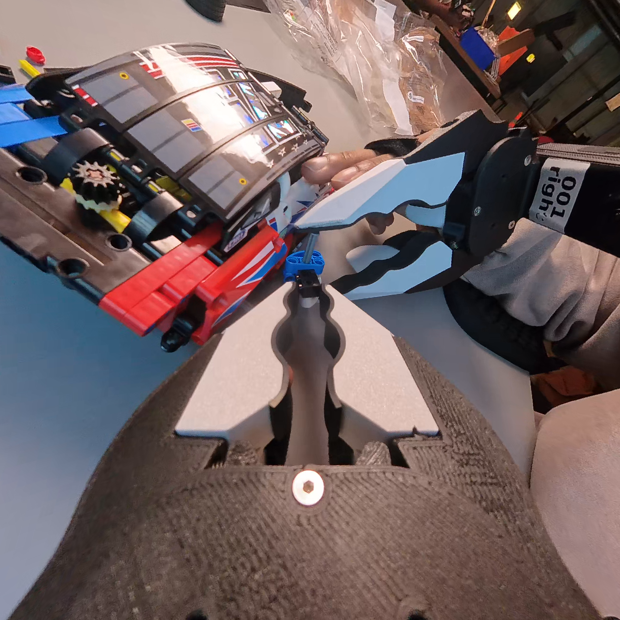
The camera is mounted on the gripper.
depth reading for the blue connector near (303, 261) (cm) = 14.8
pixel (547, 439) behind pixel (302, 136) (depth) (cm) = 11.2
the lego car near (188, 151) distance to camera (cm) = 10.4
